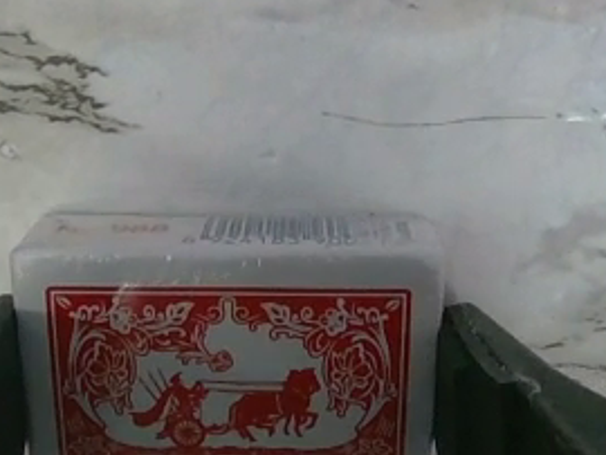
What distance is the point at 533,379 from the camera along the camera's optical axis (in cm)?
10.5

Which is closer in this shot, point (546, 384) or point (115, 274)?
point (546, 384)

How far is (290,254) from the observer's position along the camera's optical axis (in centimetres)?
13.1

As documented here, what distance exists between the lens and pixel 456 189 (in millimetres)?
146

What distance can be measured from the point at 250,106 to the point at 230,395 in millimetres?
46

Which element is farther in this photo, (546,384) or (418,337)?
(418,337)

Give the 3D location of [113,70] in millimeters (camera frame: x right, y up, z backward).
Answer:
(-31, 25, -141)

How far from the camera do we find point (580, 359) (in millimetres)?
155

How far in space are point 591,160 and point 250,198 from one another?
0.056m

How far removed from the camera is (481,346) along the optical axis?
0.399 feet

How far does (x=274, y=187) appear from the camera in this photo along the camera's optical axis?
14.6 centimetres

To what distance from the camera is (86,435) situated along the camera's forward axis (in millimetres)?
139

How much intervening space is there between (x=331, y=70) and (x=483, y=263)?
0.137ft

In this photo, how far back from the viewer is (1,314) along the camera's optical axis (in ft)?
0.424

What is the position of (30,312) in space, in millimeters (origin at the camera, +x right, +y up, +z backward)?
(-41, -13, -133)

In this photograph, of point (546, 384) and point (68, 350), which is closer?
point (546, 384)

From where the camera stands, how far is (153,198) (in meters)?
0.147

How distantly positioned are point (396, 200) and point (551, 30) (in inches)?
1.44

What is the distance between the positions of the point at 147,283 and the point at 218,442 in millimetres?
28

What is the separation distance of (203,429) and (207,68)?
57mm

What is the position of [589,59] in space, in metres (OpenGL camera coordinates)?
(0.045, 0.027, -0.140)
